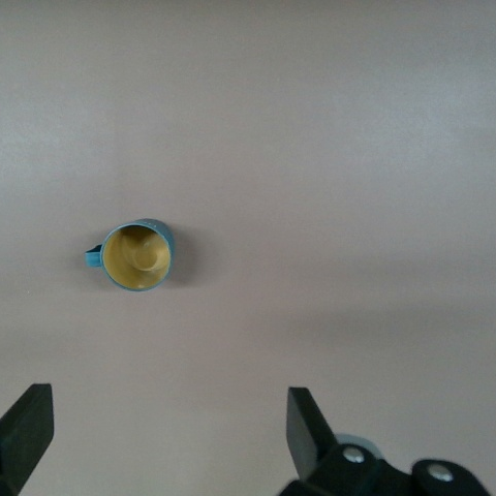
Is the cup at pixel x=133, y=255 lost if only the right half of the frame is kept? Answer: Yes
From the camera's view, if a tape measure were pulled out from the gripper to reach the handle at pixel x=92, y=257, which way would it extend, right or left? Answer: Left
